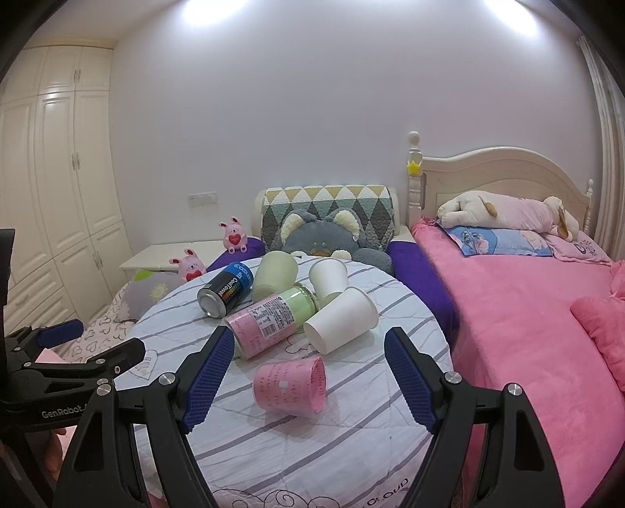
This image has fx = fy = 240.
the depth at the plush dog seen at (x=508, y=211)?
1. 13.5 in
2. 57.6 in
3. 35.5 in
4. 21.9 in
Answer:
3.
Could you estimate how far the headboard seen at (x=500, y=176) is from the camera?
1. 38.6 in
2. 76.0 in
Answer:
1.
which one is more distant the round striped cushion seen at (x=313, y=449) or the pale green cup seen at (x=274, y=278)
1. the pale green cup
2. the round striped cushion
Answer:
1.
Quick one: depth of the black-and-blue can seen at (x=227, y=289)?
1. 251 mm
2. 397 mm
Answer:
2.
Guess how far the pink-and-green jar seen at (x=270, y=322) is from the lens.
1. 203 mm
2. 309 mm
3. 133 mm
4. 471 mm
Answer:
2.
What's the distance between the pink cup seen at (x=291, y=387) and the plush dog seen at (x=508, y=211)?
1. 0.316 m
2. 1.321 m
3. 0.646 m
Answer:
2.
